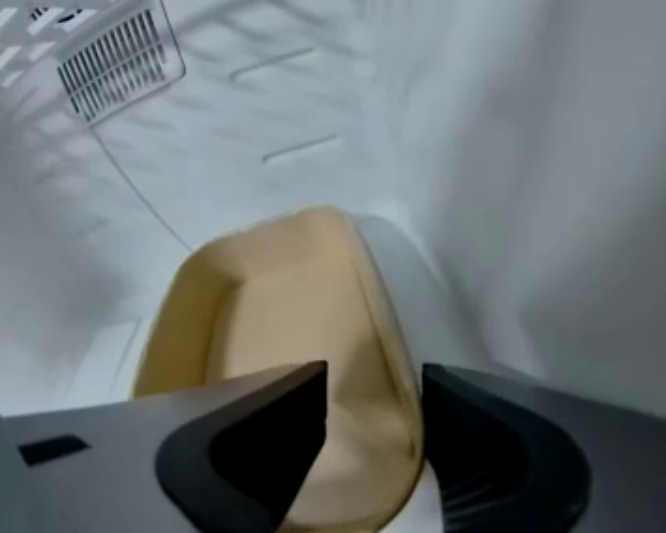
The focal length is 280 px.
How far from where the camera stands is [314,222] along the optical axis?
0.18m

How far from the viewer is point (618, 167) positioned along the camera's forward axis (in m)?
0.03

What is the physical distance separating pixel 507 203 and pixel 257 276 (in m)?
0.17

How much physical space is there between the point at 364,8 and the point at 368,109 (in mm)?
64

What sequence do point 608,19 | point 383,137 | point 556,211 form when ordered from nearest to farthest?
point 608,19 < point 556,211 < point 383,137

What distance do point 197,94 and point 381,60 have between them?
0.12 meters

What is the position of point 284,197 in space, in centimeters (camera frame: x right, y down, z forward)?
(-3.8, -5.2, 21.5)

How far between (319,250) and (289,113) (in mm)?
95

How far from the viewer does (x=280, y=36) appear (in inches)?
5.61

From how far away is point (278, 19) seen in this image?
0.445 feet

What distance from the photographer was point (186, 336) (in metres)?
0.15

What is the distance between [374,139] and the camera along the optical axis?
185mm

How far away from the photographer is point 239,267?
195 millimetres

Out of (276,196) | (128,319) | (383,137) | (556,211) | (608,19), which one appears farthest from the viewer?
(128,319)

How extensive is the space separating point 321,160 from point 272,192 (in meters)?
0.04

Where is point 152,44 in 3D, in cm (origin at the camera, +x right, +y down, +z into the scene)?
(-12.4, -13.8, 14.0)

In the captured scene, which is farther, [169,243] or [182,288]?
[169,243]

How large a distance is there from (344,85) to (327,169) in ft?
0.20

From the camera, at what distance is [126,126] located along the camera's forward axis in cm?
17.3

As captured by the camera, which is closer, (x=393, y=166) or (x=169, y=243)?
(x=393, y=166)

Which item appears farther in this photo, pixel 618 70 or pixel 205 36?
pixel 205 36

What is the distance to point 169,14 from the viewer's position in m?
0.13

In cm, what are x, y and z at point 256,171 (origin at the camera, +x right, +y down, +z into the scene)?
(-5.8, -6.8, 20.1)
